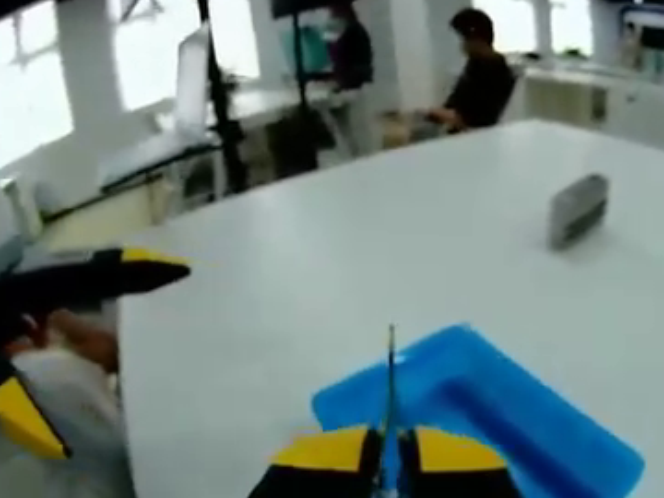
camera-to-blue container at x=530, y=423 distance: 0.7 feet
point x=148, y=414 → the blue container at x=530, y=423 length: 1.0 feet
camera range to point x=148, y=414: 1.0 feet
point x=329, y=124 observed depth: 7.4 feet
